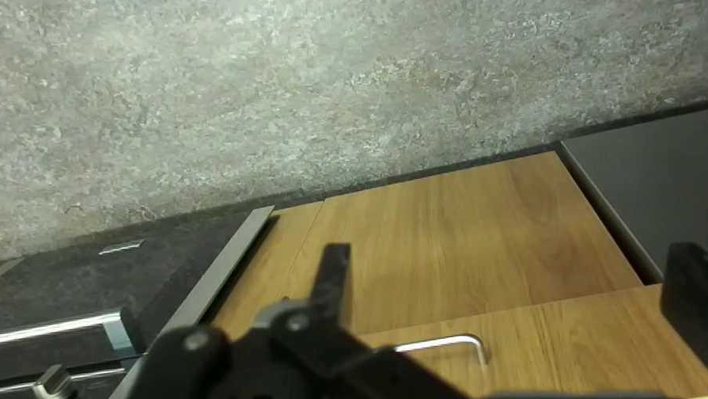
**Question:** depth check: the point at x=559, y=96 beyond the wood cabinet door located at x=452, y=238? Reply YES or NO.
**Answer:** YES

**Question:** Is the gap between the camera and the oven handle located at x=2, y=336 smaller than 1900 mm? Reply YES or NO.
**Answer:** YES

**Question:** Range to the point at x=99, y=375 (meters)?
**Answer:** 0.711 m

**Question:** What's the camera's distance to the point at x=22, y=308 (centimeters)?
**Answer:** 96.7 cm

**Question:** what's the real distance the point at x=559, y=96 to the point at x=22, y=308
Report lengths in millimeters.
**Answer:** 1033 mm

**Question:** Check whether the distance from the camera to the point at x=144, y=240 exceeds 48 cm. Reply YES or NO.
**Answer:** YES

